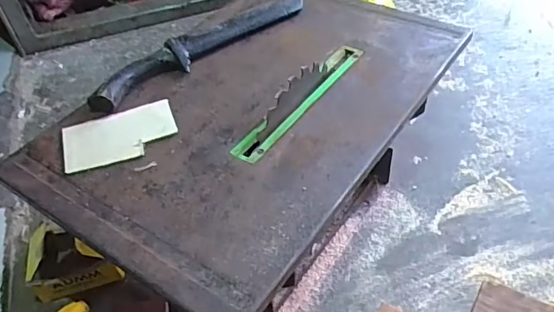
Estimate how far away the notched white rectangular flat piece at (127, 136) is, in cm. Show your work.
Endpoints: (63, 154), (175, 121)
Real span: about 12.9 cm
Span in pixels = sqrt((175 - 63)^2 + (154 - 121)^2) = 117 px
Focal length: about 480 px
Distance from the camera = focal length * real span / span in pixels = 480 * 12.9 / 117 = 52.9 cm
